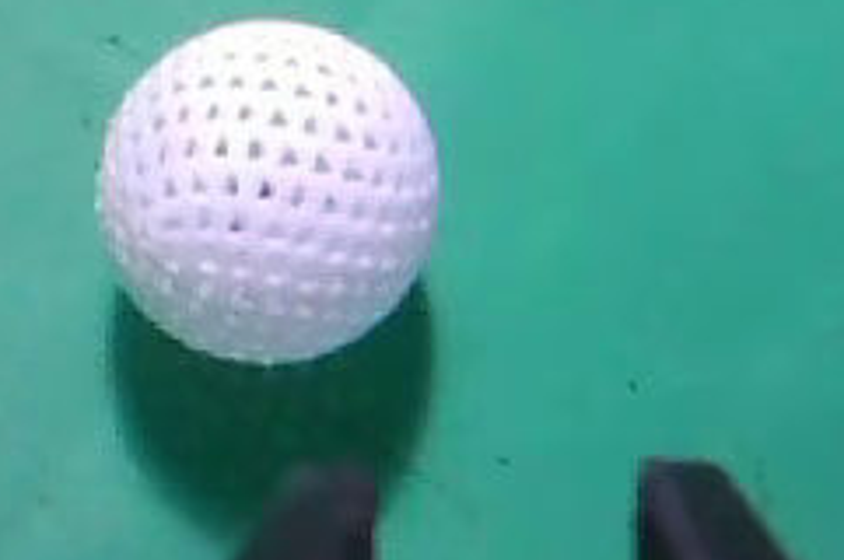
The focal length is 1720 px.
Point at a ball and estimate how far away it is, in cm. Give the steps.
Position in the image: (271, 159)
Endpoints: (99, 192), (439, 192)
Span in the image = 439 - 99 = 340 px
Actual span ≈ 3.8 cm
Depth = focal length · actual span / span in the image = 1720 · 3.8 / 340 = 19.2 cm
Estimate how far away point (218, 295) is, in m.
0.186
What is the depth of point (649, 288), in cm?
23.4
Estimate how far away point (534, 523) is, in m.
0.223
